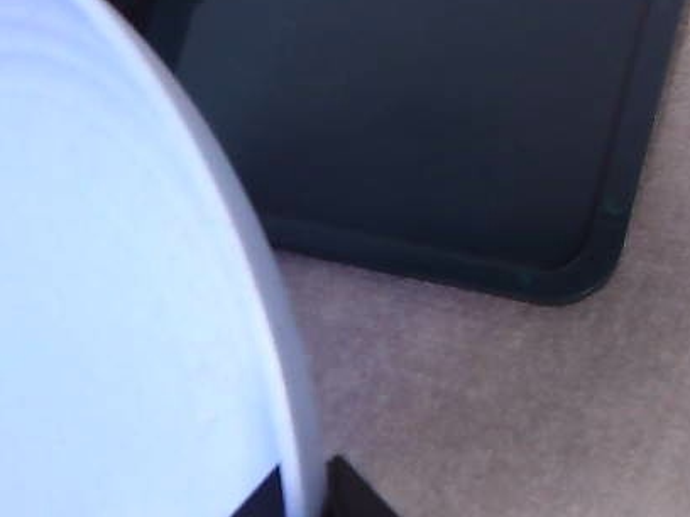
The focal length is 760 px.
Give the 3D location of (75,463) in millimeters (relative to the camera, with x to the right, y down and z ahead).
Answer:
(-61, 47, 168)

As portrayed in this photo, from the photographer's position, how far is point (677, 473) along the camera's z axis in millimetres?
266

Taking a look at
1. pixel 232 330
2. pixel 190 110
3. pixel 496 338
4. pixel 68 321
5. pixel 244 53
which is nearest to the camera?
pixel 190 110

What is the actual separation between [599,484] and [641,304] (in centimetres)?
6.7

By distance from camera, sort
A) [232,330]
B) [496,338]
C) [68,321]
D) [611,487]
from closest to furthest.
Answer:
[232,330], [68,321], [611,487], [496,338]

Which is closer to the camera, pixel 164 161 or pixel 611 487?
pixel 164 161

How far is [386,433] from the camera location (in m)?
0.296

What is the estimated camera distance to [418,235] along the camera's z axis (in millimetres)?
313

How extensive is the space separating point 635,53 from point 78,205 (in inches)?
9.39

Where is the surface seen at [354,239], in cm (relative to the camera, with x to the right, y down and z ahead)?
(0.4, -0.8, 32.0)

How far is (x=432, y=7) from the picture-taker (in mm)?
342

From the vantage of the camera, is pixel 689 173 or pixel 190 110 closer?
pixel 190 110

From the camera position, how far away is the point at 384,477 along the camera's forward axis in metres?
0.291

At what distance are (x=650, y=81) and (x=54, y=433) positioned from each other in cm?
25.2

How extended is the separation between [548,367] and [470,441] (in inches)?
1.59

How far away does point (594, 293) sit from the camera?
29.2cm

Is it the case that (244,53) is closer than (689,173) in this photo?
No

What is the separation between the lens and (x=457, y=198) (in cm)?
31.3

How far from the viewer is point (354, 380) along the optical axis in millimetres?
305

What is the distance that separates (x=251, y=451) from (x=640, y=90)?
0.235 m

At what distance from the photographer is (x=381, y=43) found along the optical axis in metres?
0.343

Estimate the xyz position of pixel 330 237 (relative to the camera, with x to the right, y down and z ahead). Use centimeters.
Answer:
(-0.6, -0.9, 32.3)

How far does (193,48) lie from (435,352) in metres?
0.190
